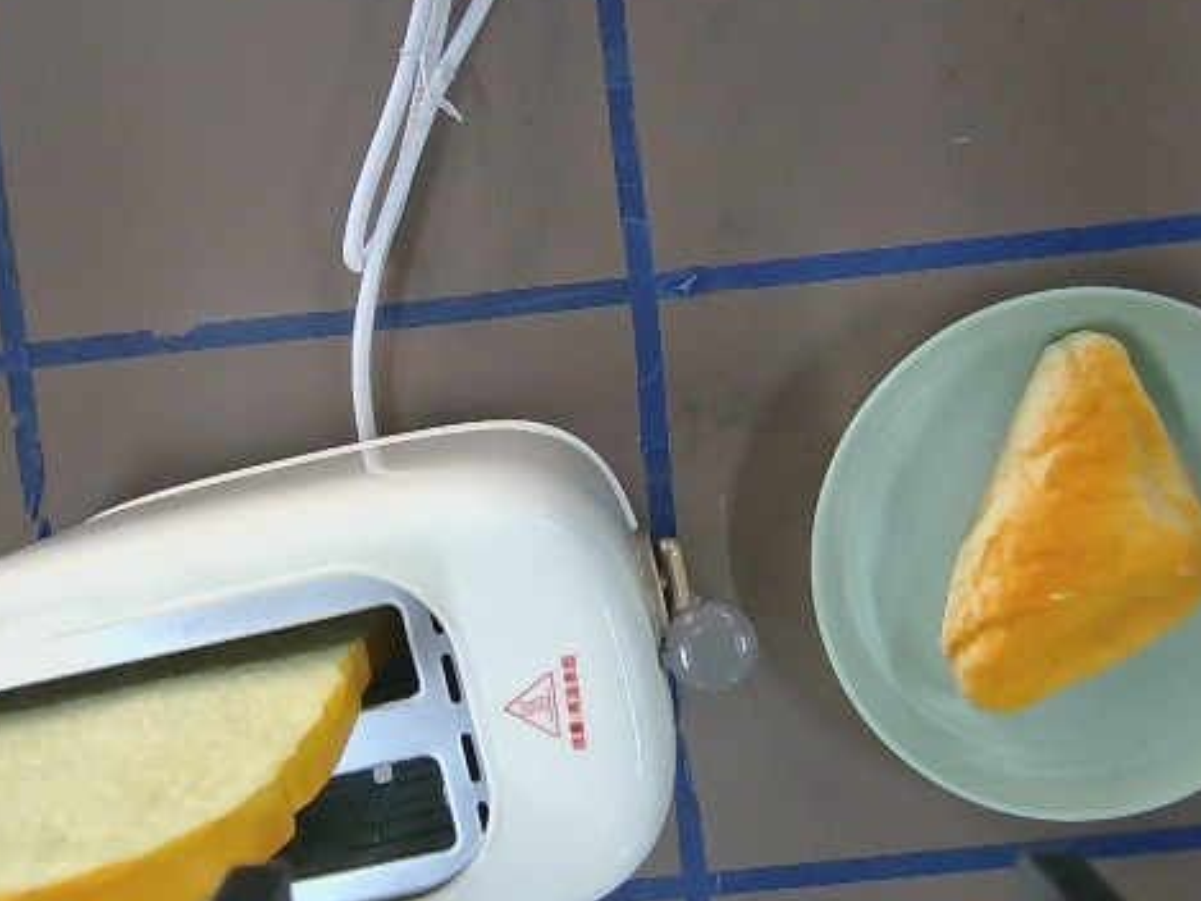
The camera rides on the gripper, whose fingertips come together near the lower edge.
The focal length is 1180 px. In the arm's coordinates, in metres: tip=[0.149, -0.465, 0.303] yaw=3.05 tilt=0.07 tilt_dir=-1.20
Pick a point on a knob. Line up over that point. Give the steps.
Knob: at (713, 646)
Spot straight below the gripper: (624, 662)
Offset right in the image ≈ 0.024 m
Offset up in the image ≈ 0.001 m
Image right, in the arm's axes = (cos(yaw), sin(yaw)) = (cos(3.05), sin(3.05)) = (-0.996, 0.091)
Image up, in the arm's axes = (-sin(yaw), cos(yaw)) = (-0.091, -0.996)
Move = offset right × image right + offset up × image up = 0.024 × (-0.996, 0.091) + 0.001 × (-0.091, -0.996) = (-0.024, 0.001) m
Target = tip + move = (0.149, -0.465) + (-0.024, 0.001) = (0.125, -0.464) m
Distance to move = √((-0.024)² + 0.001²) = 0.024 m
Already lined up (within 0.02 m)? 0.024 ≥ 0.02, so no
